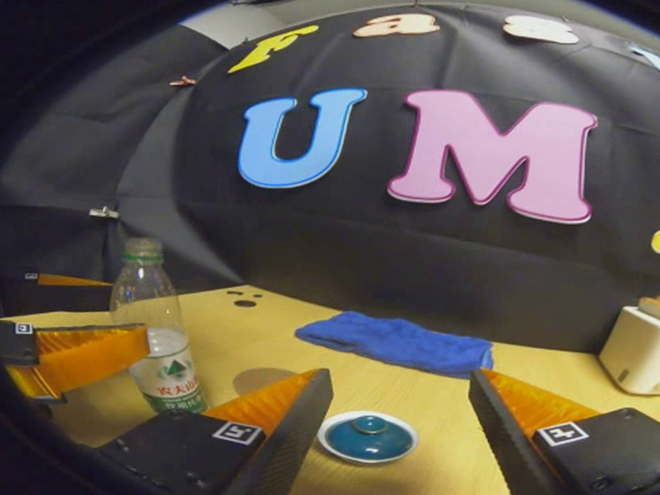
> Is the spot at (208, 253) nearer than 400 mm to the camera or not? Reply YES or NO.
NO
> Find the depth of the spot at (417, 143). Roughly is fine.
About 466 mm.
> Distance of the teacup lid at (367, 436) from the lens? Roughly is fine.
Somewhere near 181 mm.
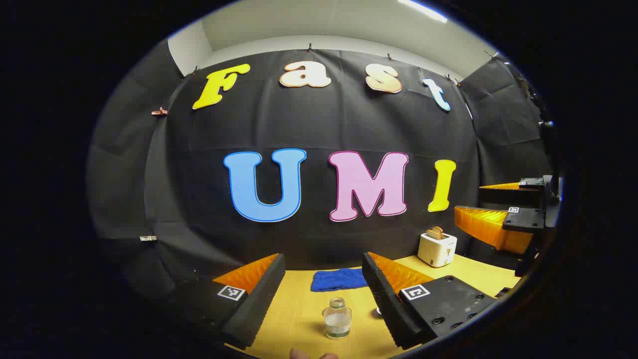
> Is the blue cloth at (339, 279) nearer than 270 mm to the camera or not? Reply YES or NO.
NO
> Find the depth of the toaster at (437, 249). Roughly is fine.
About 533 mm.
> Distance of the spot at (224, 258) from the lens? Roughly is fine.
Somewhere near 589 mm.
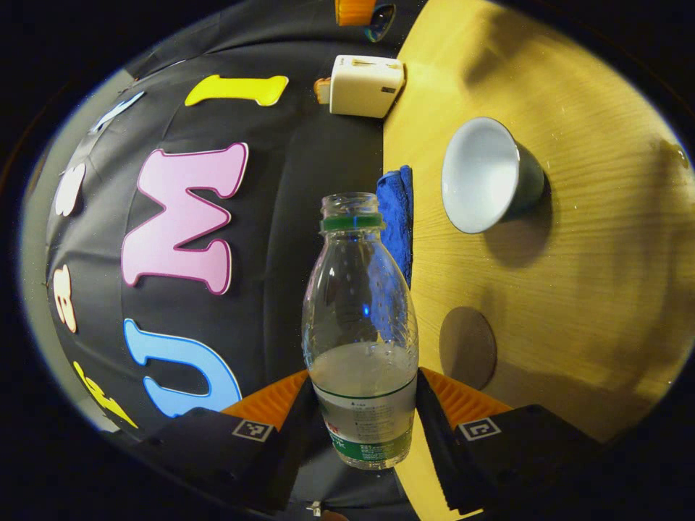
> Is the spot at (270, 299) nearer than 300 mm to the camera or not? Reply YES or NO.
NO
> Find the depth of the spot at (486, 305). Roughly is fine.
About 135 mm.
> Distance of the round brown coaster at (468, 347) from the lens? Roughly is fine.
Somewhere near 148 mm.
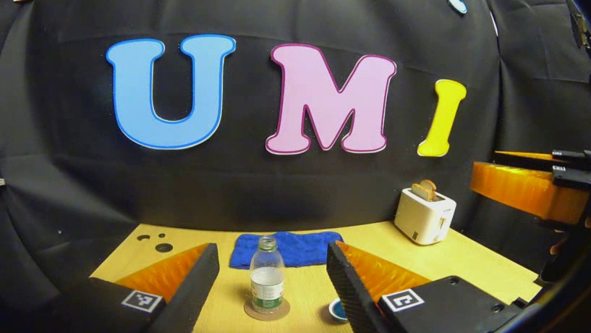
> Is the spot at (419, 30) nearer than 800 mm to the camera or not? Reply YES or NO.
YES
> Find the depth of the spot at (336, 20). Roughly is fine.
About 472 mm.
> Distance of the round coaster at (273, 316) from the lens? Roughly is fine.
Somewhere near 367 mm.
